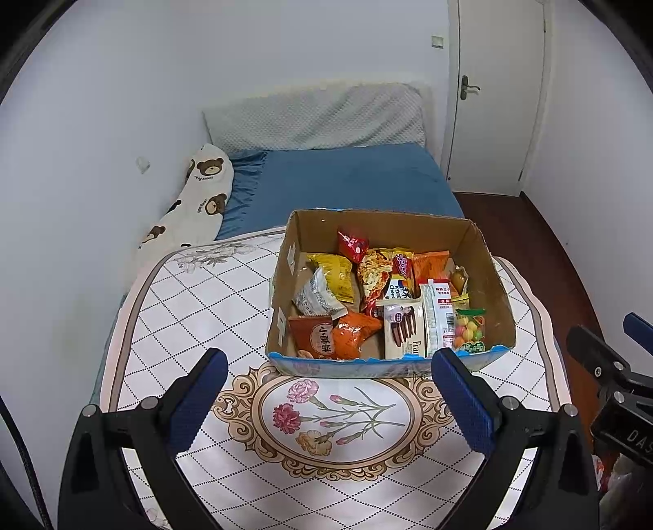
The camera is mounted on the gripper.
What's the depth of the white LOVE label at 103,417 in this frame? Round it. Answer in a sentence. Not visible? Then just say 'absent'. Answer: absent
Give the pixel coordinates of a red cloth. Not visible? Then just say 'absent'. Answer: absent
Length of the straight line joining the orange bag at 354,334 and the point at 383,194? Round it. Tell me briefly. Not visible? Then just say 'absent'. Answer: Approximately 91 centimetres.
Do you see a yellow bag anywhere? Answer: Yes.
